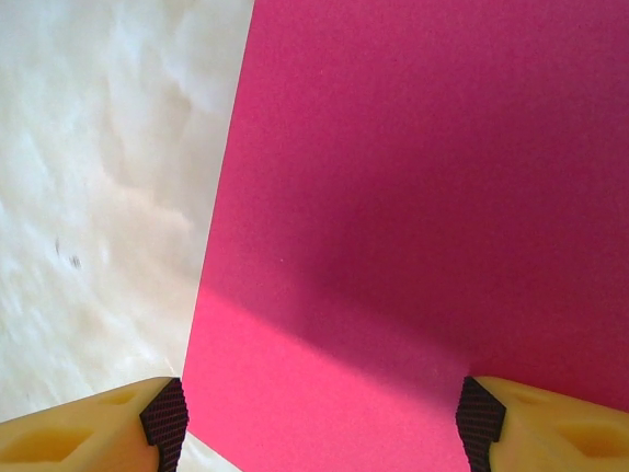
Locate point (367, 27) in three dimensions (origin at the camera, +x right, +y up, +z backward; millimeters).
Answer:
(11, 42, -85)

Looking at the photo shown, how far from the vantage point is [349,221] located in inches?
3.79

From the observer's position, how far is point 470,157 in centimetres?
8.1

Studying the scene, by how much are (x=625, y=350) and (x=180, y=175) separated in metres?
0.108

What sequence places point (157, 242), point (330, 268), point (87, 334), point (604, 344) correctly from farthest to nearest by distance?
point (87, 334)
point (157, 242)
point (330, 268)
point (604, 344)

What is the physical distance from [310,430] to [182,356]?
0.151 feet

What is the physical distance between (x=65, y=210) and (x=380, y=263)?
4.39 inches

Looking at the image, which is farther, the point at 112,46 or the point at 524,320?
the point at 112,46

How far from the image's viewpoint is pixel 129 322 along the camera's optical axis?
0.465 ft

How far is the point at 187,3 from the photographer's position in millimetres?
104

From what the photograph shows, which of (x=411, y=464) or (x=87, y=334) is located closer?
(x=411, y=464)

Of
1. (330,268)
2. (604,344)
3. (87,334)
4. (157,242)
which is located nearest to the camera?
(604,344)

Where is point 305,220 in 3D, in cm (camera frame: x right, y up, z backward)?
(-0.2, 0.4, -10.1)

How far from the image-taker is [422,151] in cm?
8.5

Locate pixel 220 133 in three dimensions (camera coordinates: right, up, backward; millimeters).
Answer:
(-23, 26, -108)

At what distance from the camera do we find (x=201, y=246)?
119 millimetres

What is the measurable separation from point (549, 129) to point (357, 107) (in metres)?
0.037

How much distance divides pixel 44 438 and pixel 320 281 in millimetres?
60

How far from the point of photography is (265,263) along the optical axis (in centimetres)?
11.0

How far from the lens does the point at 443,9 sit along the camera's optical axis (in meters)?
0.078

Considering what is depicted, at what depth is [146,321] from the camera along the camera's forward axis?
5.42 inches

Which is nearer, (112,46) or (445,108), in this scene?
(445,108)

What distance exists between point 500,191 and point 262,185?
5.4 cm
